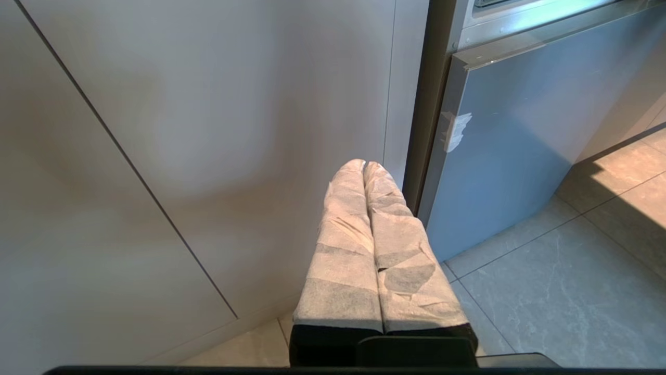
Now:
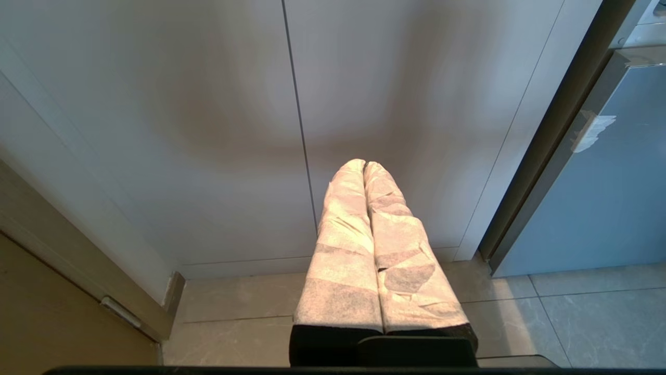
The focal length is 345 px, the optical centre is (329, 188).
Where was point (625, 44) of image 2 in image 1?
[458, 46]
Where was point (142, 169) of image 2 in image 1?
out of view
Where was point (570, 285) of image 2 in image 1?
[479, 257]
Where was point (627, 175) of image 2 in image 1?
[495, 157]
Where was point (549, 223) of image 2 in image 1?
[446, 215]
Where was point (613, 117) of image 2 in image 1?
[469, 115]
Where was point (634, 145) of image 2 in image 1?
[493, 131]
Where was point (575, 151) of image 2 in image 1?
[448, 150]
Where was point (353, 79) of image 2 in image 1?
[199, 142]
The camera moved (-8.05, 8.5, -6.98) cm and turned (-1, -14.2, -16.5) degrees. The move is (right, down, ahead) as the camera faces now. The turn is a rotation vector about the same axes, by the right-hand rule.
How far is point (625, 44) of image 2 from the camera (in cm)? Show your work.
In image 1: (458, 46)
Lens distortion: small
Without the rotation = (458, 46) rotated by (1, 14.2, 16.5) degrees = (613, 79)
Parallax in y = 79 - 44 = 35 px
Pixels from centre = 79 - 188 = -109 px
Depth = (focal length × move down - pixels from centre × move ahead) / parallax = (345 × 8.5 - (-109) × (-6.98)) / 35 = (2932.5 - 760.82) / 35 = 2171.68 / 35 = 62.0 cm
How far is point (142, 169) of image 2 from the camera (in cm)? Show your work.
In image 1: out of view, so can't triangulate
Depth by eye ≈ 75.2 cm
